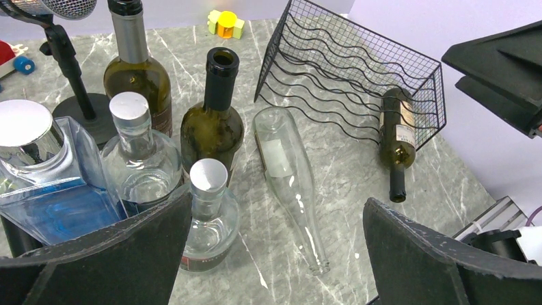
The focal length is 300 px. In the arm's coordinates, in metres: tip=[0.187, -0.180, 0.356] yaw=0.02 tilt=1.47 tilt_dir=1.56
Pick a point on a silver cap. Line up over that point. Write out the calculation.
Silver cap: at (31, 133)
Where the gripper would land: (208, 301)
Error right in the picture: about -0.136 m
Error up in the picture: about 0.038 m
Picture right, in the arm's axes = (cos(yaw), sin(yaw)) = (cos(0.02), sin(0.02)) = (1.000, 0.020)
Picture up, in the arm's axes = (-sin(yaw), cos(yaw)) = (-0.020, 1.000)
Move = error right * picture right + error up * picture up = -0.136 * (1.000, 0.020) + 0.038 * (-0.020, 1.000) = (-0.137, 0.035) m
Target = tip + move = (0.187, -0.180) + (-0.137, 0.035) = (0.050, -0.145) m
Distance to move = sqrt((-0.137)^2 + 0.035^2) = 0.141 m
Lined up before the move (within 0.02 m)? 0.141 >= 0.02, so no
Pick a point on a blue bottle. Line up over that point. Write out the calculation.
Blue bottle: at (59, 203)
Where the gripper would land: (208, 301)
Error right in the picture: about -0.130 m
Error up in the picture: about 0.020 m
Picture right, in the arm's axes = (cos(yaw), sin(yaw)) = (cos(0.02), sin(0.02)) = (1.000, 0.020)
Picture up, in the arm's axes = (-sin(yaw), cos(yaw)) = (-0.020, 1.000)
Move = error right * picture right + error up * picture up = -0.130 * (1.000, 0.020) + 0.020 * (-0.020, 1.000) = (-0.130, 0.017) m
Target = tip + move = (0.187, -0.180) + (-0.130, 0.017) = (0.057, -0.163) m
Distance to move = sqrt((-0.130)^2 + 0.017^2) = 0.131 m
Lined up before the move (within 0.02 m)? 0.131 >= 0.02, so no
